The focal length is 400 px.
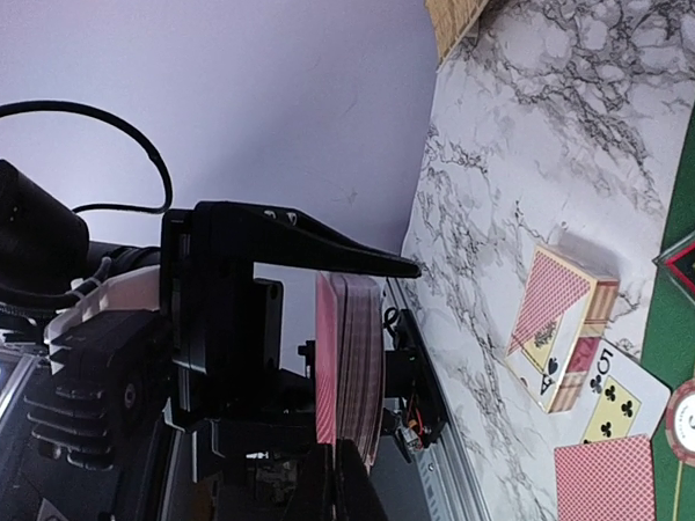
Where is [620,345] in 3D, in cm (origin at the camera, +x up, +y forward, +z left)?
(-4.8, 18.5, -15.3)

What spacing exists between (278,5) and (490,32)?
27.7 cm

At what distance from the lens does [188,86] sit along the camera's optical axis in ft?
1.573

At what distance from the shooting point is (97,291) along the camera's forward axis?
115mm

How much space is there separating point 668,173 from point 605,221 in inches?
2.16

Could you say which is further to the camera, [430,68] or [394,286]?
[394,286]

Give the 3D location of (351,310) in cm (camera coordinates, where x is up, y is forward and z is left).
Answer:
(-1.5, 11.5, -0.1)

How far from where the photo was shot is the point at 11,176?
127 millimetres

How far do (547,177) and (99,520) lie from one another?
4557 mm

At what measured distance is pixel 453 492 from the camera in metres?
0.361

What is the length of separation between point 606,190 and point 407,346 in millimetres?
370

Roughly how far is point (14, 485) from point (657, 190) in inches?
143.26

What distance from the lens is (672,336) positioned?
5.76 inches

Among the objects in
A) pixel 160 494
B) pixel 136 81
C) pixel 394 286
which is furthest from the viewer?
pixel 160 494

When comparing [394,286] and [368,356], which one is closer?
[368,356]

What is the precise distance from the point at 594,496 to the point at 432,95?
20.01 inches

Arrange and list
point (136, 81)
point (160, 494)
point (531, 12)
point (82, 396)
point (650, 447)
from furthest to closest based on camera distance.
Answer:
point (160, 494)
point (136, 81)
point (531, 12)
point (650, 447)
point (82, 396)

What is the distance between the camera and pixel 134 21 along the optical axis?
416mm

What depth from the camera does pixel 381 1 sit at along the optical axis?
0.447m

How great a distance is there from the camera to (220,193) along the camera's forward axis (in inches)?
22.70

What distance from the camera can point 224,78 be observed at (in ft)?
1.578

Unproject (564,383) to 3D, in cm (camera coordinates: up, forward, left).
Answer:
(-7.4, 20.8, -13.1)

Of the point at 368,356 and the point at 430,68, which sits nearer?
the point at 368,356
